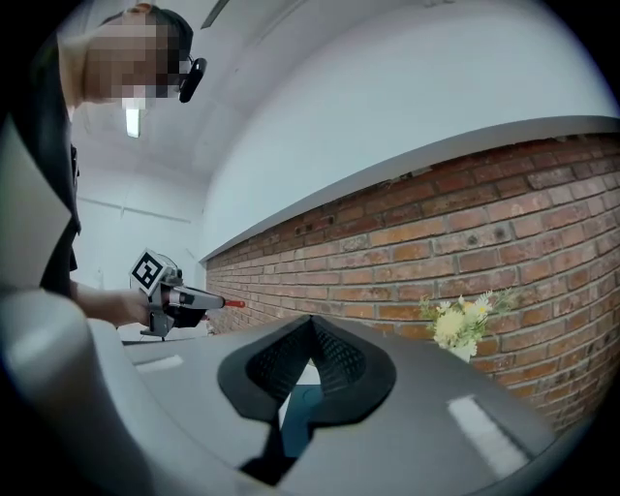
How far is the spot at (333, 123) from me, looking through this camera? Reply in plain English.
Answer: The photo places the spot at (333, 123) at a depth of 18.2 inches.
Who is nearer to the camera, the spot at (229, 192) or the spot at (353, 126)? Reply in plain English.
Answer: Between the spot at (229, 192) and the spot at (353, 126), the lens is nearest to the spot at (353, 126).
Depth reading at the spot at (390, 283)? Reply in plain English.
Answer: The spot at (390, 283) is at a depth of 16.1 inches.
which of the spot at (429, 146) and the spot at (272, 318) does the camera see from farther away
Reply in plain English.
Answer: Between the spot at (429, 146) and the spot at (272, 318), the greater distance from the camera belongs to the spot at (272, 318).
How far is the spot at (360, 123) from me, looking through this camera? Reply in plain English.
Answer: The spot at (360, 123) has a depth from the camera of 15.0 inches.
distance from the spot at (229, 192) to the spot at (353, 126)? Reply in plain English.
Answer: The straight-line distance between the spot at (229, 192) and the spot at (353, 126) is 48.2 inches.
